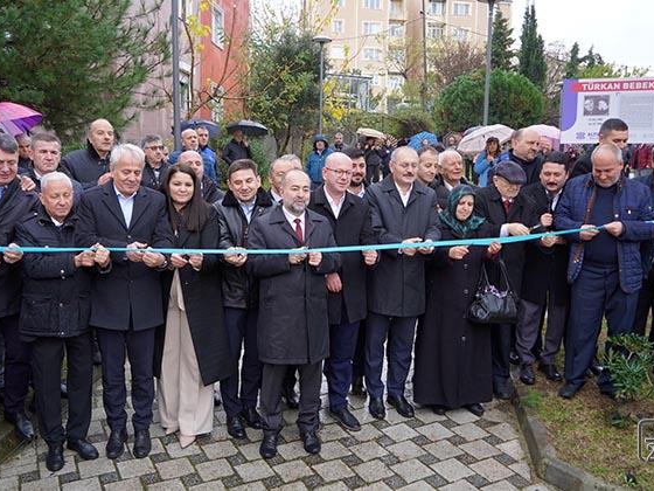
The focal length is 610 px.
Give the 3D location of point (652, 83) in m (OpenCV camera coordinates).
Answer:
(3.88, -1.94, 7.42)

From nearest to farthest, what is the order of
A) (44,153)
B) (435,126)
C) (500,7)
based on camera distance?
(44,153)
(435,126)
(500,7)

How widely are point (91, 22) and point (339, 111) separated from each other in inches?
572

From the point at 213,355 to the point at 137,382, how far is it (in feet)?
1.97

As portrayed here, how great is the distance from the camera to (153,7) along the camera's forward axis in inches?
431

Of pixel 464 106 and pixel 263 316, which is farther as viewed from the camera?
pixel 464 106

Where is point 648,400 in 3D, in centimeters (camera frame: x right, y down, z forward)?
(272, 131, 525)

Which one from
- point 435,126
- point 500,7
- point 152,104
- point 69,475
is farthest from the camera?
point 500,7

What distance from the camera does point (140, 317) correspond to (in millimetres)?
4361

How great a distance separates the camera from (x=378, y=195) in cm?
524

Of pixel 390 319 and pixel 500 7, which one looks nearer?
pixel 390 319

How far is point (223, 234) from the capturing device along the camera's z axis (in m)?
4.76

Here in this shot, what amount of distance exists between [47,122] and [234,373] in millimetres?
5959

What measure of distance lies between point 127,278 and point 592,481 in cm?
348

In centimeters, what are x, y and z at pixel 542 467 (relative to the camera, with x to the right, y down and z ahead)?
(153, 158, 440)

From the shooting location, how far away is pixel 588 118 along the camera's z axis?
800 cm

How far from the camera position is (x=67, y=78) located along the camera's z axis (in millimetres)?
8219

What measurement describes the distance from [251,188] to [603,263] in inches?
120

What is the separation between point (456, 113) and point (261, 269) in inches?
862

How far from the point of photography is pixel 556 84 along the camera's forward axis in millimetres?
41823

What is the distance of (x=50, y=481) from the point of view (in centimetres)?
409

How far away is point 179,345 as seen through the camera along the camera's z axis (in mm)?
4736

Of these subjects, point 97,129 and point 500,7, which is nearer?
point 97,129
